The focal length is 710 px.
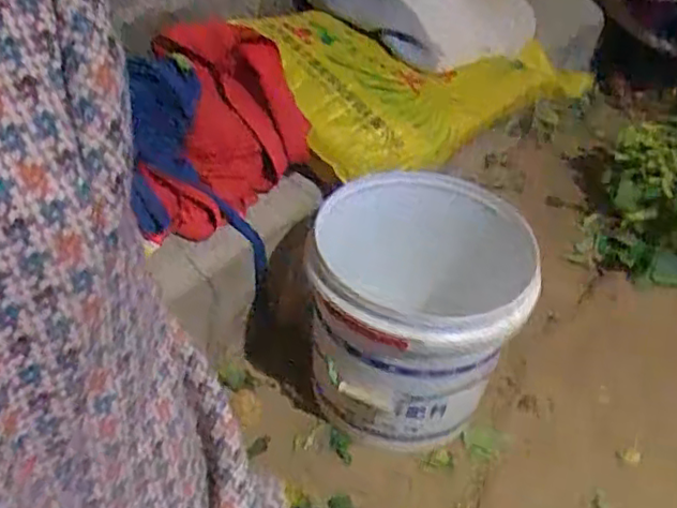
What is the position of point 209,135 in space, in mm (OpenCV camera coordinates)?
(-162, -148, 885)

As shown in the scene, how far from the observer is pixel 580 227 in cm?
124.0

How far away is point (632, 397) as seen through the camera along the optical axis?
0.935 m

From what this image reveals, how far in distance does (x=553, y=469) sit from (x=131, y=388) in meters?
0.781

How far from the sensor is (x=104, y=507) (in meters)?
0.256

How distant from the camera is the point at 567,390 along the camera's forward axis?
94.3 centimetres

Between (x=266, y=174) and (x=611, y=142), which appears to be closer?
(x=266, y=174)

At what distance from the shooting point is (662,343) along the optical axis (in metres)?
0.965

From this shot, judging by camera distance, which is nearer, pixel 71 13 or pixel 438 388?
pixel 71 13

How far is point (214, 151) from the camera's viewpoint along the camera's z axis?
88.4cm

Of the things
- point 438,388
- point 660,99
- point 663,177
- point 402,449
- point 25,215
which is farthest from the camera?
point 660,99

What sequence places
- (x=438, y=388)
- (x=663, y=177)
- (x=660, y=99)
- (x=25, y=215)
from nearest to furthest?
(x=25, y=215) < (x=438, y=388) < (x=663, y=177) < (x=660, y=99)

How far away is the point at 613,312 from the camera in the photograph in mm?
1023

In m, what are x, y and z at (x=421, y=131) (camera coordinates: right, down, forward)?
(0.109, -0.161, 0.930)

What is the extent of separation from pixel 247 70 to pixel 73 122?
0.729m

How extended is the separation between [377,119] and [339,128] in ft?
0.163

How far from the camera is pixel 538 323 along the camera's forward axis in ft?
3.164

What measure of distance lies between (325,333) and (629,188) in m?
0.753

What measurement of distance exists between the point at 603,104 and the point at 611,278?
559 millimetres

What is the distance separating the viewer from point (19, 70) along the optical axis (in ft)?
0.598

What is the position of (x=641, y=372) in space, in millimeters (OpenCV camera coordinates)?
(405, 158, 946)

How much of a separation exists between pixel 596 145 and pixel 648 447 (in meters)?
0.599

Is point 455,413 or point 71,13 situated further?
point 455,413
